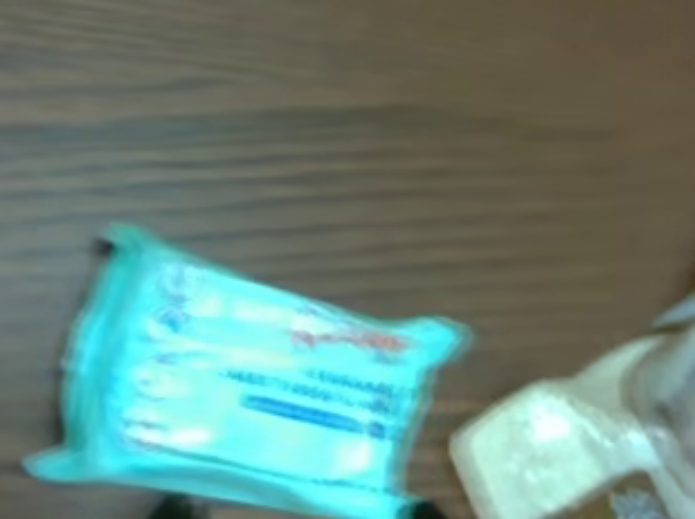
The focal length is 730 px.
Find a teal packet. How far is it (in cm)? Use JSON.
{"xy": [248, 394], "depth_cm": 24.5}
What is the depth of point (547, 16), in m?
0.339
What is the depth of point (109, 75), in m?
0.251
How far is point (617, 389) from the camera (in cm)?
29.9
